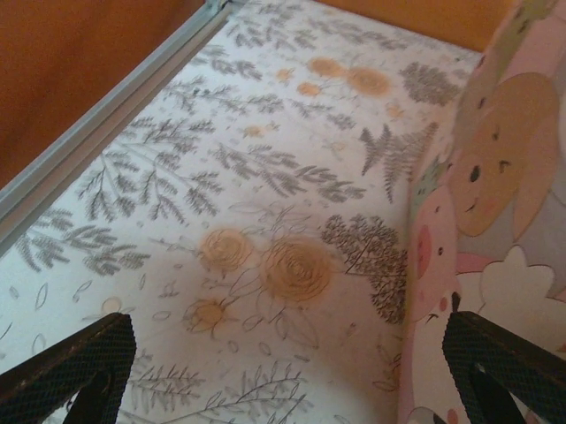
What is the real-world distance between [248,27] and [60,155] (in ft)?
0.668

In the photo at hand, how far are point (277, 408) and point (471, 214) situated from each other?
0.121m

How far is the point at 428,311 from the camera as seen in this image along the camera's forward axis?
0.156 m

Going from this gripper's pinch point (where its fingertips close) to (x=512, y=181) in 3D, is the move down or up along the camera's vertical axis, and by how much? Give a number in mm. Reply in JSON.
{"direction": "up", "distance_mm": 43}

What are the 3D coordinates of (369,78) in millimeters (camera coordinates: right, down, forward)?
(77, -119, 308)

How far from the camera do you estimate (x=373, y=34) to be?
1.151 ft

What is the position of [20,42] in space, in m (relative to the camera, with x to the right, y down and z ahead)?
(-0.172, -0.110, 0.223)

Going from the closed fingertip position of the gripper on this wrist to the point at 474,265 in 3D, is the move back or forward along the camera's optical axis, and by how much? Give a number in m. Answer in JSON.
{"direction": "forward", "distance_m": 0.035}

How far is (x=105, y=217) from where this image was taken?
7.86 inches

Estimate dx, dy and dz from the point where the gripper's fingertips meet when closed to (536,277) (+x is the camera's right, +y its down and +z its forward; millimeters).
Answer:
(71, -14, 2)

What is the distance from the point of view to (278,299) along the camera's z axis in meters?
0.185

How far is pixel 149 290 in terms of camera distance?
17.9 cm

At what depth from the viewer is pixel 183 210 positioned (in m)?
0.208

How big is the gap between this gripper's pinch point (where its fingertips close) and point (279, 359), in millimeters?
82

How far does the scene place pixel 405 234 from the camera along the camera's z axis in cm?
21.8

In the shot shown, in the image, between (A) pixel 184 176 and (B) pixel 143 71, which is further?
(B) pixel 143 71

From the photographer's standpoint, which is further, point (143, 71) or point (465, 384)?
point (143, 71)

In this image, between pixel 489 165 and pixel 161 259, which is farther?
pixel 161 259

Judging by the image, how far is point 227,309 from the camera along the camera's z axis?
179 mm

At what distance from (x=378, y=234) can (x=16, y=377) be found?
189mm

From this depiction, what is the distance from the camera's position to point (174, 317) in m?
0.173

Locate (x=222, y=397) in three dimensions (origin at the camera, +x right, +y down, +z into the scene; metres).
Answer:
(-0.028, 0.085, 0.156)

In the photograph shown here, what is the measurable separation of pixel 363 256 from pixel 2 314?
7.43 inches

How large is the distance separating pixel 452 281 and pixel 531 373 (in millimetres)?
84

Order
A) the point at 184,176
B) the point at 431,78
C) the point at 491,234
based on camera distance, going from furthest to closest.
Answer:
the point at 431,78 > the point at 184,176 > the point at 491,234

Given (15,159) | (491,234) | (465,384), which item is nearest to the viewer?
(465,384)

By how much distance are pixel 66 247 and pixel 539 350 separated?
0.207 m
